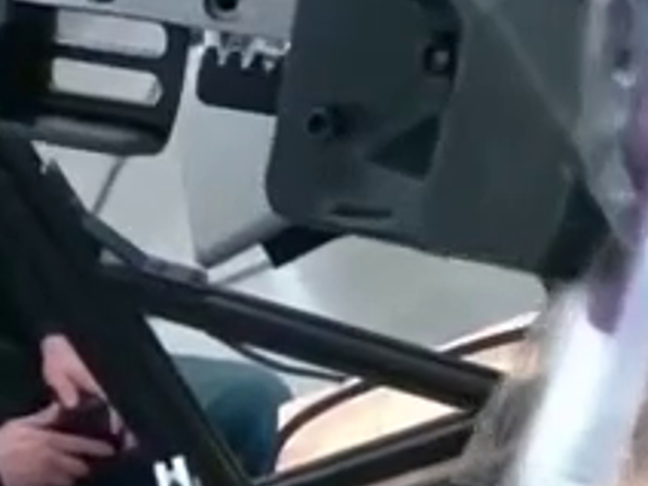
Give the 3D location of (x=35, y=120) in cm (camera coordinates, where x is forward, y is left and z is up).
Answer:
(17.3, 5.1, 2.2)

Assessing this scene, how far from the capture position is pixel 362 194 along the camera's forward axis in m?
0.150

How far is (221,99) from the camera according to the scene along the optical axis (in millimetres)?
173

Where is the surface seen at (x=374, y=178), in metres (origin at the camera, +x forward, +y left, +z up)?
(0.149, -0.006, 0.009)

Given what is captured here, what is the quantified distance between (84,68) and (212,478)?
1.438 ft

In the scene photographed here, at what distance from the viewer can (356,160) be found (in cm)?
15.1

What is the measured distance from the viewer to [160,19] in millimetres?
164

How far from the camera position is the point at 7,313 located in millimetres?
1307

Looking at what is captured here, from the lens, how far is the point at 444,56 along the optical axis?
147mm

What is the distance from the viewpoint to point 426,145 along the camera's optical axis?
14.7 centimetres

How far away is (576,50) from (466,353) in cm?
61.9

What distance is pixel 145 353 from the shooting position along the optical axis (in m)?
0.540

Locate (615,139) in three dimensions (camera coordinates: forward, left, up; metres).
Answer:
(0.089, -0.023, 0.008)

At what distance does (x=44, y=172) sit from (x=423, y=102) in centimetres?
38.0

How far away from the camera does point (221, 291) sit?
53.3 centimetres

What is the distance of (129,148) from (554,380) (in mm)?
103

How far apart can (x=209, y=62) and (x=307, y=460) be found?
1.775 ft
